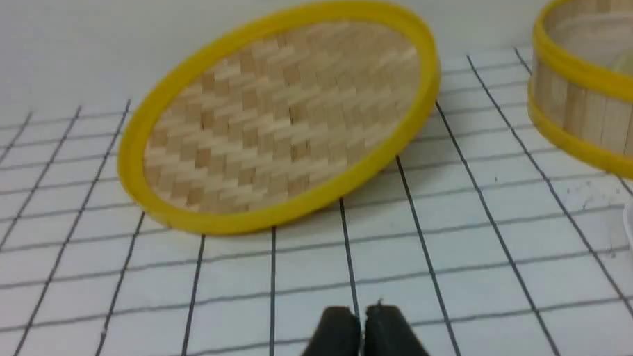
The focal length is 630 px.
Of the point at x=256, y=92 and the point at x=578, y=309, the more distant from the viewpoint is the point at x=256, y=92.
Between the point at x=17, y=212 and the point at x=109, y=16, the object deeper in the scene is the point at x=109, y=16.
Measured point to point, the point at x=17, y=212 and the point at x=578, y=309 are 394 millimetres apart.
